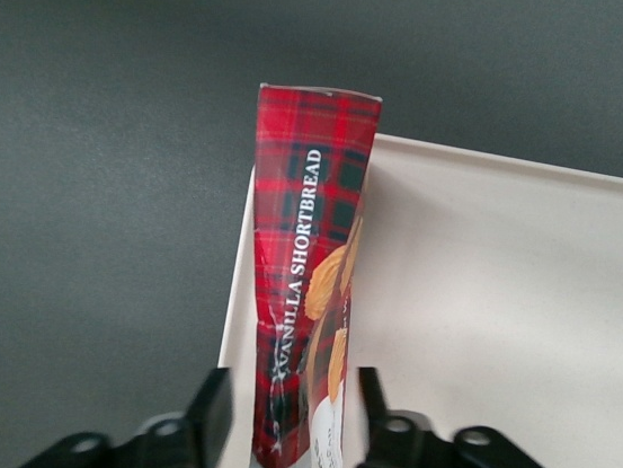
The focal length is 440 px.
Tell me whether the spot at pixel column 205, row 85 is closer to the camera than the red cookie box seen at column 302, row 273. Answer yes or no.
No
